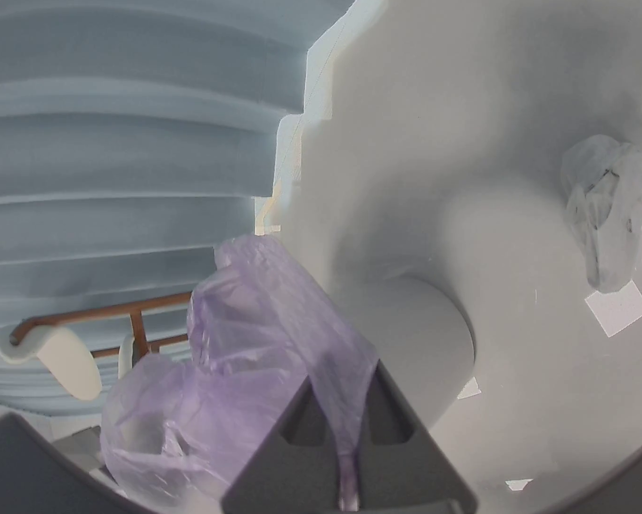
Question: Depth of the point at (285, 27) from the viewer?
(A) 31.7 centimetres (B) 61.2 centimetres
Answer: (A)

Question: Find the distance between the point at (344, 95) and the camera.
(A) 74.4 centimetres (B) 34.0 centimetres (C) 109.9 centimetres (D) 50.3 centimetres
Answer: (B)

Question: Which is further into the scene, the point at (454, 140) or the point at (350, 245)?
(A) the point at (454, 140) (B) the point at (350, 245)
Answer: (B)

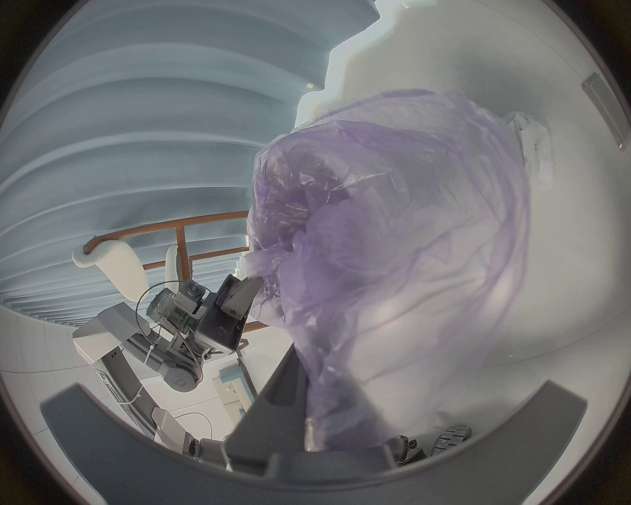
Question: Depth of the point at (184, 302) from the viewer?
(A) 1.9 centimetres (B) 8.2 centimetres (C) 17.0 centimetres (D) 4.0 centimetres
Answer: (C)

Question: Find the distance between the point at (198, 130) and the camera.
(A) 18.0 centimetres (B) 60.0 centimetres (C) 32.9 centimetres
Answer: (C)

Question: Which is further into the scene, the point at (238, 312) or the point at (237, 236)?
(A) the point at (238, 312) (B) the point at (237, 236)
Answer: (B)

